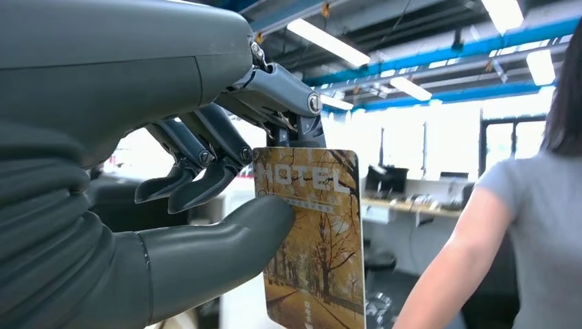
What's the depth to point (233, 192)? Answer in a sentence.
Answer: Point (233, 192) lies at roughly 41.8 centimeters from the camera.
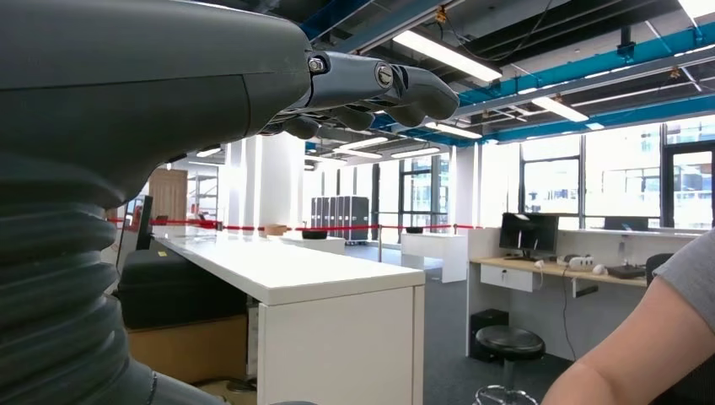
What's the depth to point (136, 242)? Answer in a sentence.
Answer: Point (136, 242) lies at roughly 104.1 centimeters from the camera.
